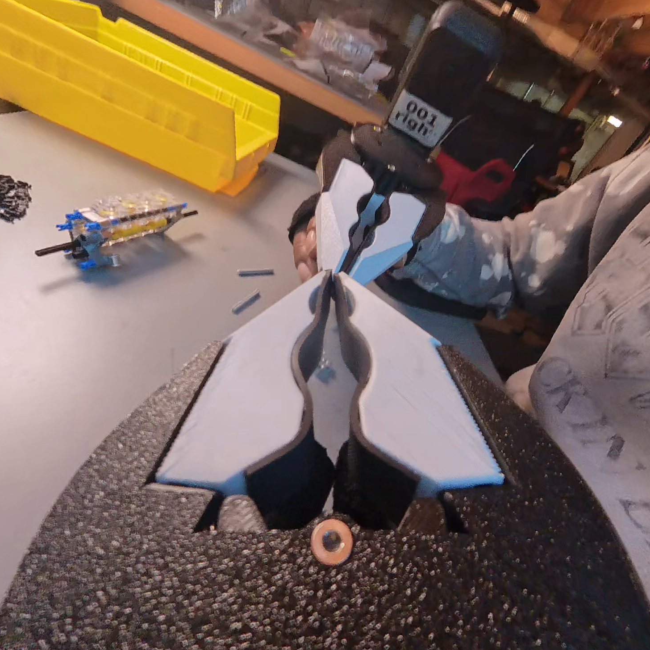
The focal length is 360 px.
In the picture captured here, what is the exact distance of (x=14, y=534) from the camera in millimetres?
148

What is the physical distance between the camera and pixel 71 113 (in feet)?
1.341

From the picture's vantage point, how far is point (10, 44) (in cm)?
37.1

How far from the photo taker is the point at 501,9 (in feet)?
14.187

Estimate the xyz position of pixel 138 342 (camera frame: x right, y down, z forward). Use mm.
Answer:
(-120, 10, 238)

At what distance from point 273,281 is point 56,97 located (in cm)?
32.5

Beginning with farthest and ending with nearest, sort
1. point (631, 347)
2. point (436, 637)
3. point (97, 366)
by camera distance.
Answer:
1. point (631, 347)
2. point (97, 366)
3. point (436, 637)

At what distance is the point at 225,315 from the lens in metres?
0.289

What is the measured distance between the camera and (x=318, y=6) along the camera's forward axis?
447.7cm

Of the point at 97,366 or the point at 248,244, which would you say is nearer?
the point at 97,366

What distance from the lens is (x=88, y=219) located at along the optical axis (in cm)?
25.7

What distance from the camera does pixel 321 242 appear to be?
0.194 m

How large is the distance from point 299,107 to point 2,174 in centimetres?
49.2

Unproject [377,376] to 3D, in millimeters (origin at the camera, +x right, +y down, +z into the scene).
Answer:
(13, 12, 87)

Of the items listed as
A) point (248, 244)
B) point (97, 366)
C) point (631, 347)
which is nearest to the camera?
point (97, 366)

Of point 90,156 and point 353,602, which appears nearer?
point 353,602

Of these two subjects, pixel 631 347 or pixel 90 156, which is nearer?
pixel 631 347

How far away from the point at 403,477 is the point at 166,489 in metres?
0.042

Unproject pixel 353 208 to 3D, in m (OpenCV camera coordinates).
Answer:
(0.017, -0.068, 0.207)

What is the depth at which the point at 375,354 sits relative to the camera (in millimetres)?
94

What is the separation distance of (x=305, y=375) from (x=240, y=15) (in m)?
0.826

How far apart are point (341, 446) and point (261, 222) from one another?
0.985ft

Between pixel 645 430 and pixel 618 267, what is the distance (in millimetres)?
136
